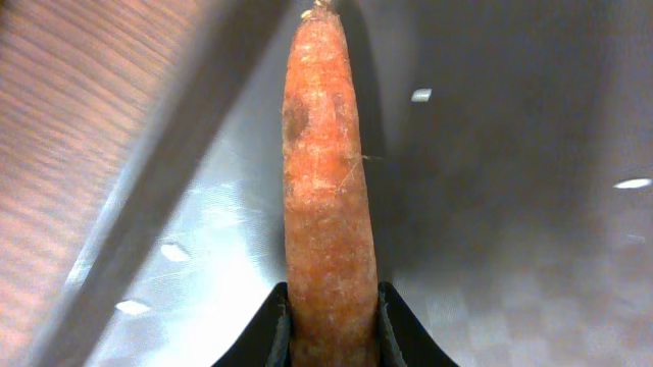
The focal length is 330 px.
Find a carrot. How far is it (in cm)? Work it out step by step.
Position in the image: (330, 244)
Endpoints: (283, 186), (364, 182)
Size in the image = √((364 - 283)² + (186 - 182)²) = 81 px
Actual size ≈ 2.1 cm
Distance from the camera = focal length × actual size / size in the image = 330 × 2.1 / 81 = 8.6 cm
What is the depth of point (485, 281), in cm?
11.4
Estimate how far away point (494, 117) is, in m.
0.105
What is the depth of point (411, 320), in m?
0.072
